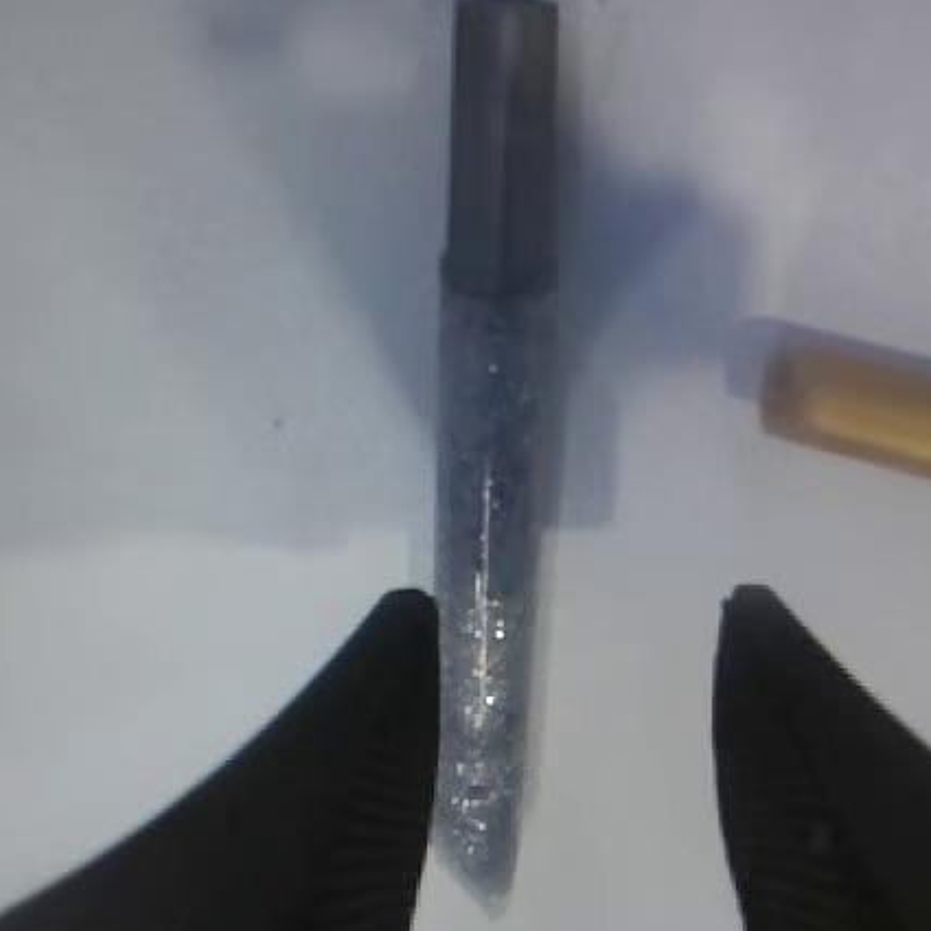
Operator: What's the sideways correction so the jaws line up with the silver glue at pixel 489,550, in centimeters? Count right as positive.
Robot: -1.1
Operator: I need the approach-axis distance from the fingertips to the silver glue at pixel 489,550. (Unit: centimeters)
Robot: 2.2
